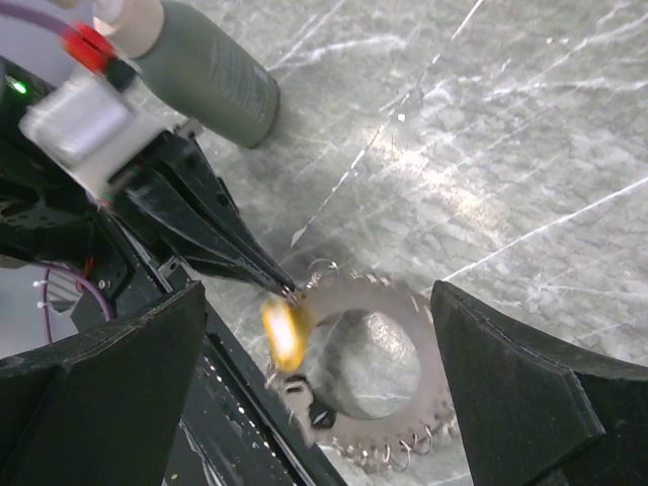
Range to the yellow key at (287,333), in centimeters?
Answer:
Roughly 28.2 cm from the viewpoint.
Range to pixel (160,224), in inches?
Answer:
Roughly 10.1 in from the viewpoint.
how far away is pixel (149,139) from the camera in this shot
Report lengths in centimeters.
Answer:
About 23.6 cm from the camera.
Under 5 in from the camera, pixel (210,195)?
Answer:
No
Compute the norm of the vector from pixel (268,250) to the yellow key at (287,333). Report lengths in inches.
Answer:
4.6 in
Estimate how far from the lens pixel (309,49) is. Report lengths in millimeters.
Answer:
Maybe 400 mm.
